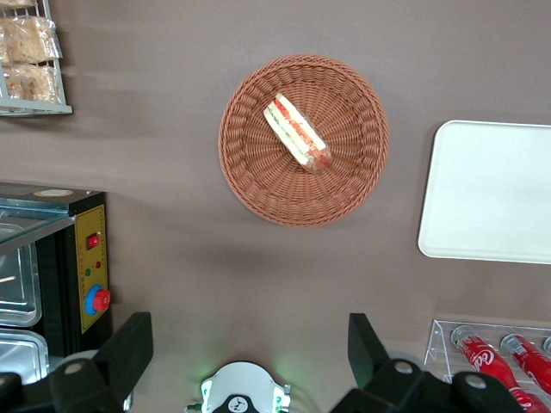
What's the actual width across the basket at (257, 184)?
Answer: 29.2 cm
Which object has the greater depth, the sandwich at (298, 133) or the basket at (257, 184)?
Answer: the basket
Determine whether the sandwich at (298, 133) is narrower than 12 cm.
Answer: yes
